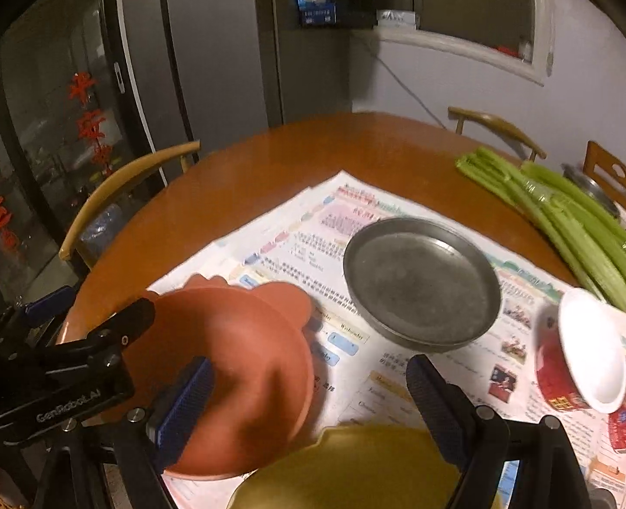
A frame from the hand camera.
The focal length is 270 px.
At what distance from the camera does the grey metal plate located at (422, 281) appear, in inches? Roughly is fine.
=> 9 inches
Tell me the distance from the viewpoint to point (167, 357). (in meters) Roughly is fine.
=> 0.16 meters
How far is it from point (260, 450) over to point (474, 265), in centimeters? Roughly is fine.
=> 23 centimeters
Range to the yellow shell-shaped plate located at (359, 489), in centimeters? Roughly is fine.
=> 10 centimeters
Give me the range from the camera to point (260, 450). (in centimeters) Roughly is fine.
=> 12 centimeters
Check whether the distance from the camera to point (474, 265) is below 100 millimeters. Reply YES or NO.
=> NO
